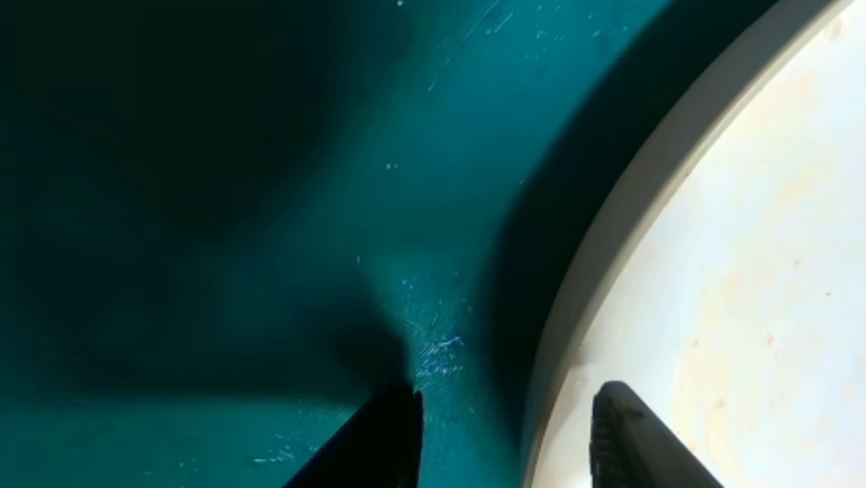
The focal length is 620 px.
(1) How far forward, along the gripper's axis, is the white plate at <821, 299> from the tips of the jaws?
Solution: 2.3 cm
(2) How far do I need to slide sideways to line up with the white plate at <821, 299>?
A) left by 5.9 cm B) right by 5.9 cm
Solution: B
